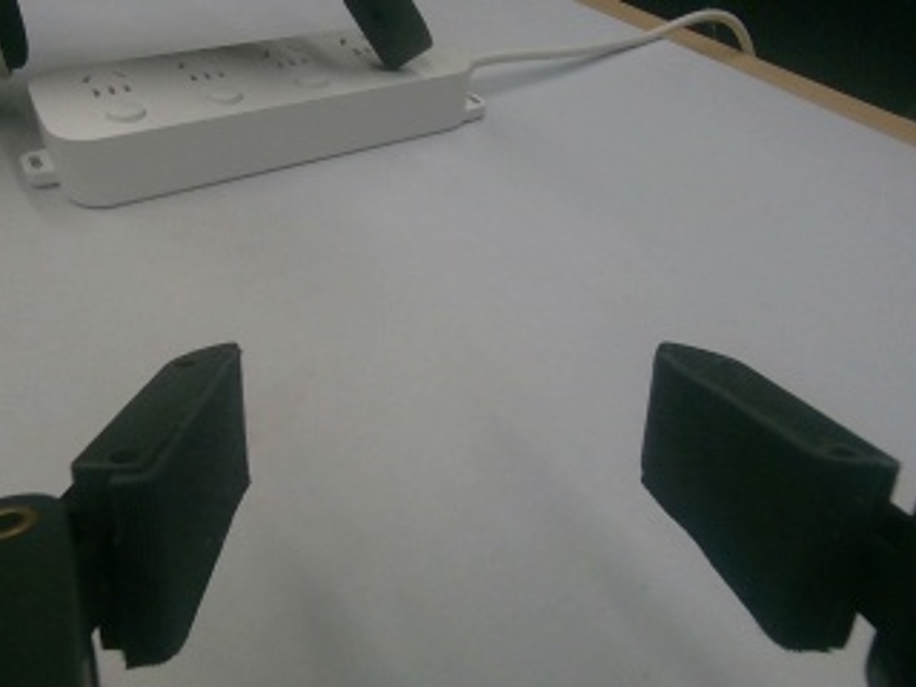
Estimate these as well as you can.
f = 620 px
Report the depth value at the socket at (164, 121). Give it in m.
0.251 m

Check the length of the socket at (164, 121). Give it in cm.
19.5 cm

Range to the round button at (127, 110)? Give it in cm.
25.4 cm

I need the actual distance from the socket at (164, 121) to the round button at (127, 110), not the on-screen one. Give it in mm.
17 mm

